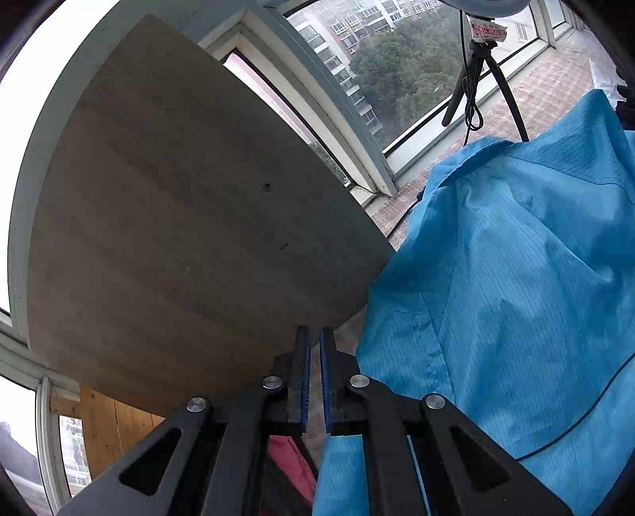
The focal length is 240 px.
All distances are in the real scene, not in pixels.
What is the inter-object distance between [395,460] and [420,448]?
0.061ft

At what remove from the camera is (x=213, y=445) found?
2.25 inches

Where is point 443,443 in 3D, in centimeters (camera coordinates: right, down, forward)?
(3.4, 4.7, 4.6)

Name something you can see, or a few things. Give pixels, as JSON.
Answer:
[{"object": "pink cloth", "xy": [290, 464]}, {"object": "bright blue garment", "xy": [516, 278]}, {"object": "large grey-beige board", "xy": [179, 238]}]

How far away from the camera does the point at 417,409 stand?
0.212ft

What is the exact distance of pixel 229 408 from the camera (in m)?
0.07

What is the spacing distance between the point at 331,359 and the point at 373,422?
1.51 inches

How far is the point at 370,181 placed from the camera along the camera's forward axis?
1.172 ft

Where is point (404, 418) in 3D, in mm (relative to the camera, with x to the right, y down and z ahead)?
(28, 47, 62)

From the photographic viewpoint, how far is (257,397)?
2.71 inches

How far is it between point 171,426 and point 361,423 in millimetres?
58

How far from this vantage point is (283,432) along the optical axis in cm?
6.6

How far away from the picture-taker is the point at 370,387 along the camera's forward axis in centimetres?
7.3

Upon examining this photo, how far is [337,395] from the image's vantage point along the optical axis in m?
0.07

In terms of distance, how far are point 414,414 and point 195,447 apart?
0.07m
